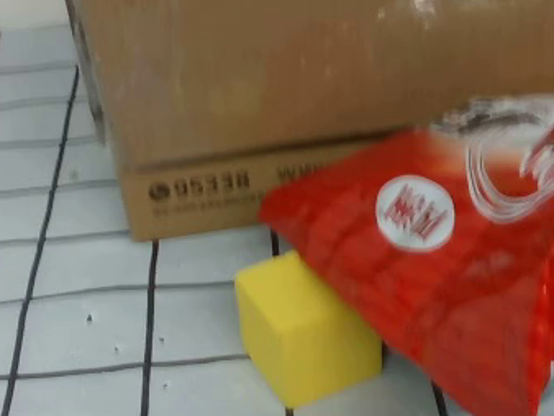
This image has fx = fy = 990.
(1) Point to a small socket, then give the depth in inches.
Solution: I'd need a view that shows the small socket, and this one doesn't.
